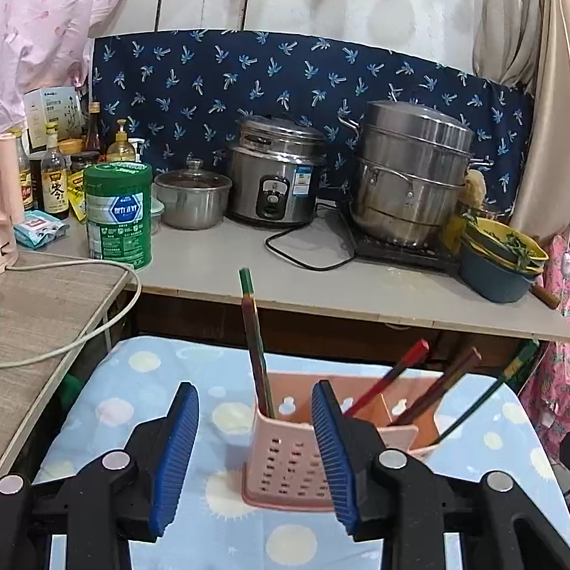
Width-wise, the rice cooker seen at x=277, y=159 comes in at 23 cm.
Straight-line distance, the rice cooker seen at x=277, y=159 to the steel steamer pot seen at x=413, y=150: 31 cm.
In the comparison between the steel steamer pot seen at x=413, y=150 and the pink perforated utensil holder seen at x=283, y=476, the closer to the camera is the pink perforated utensil holder.
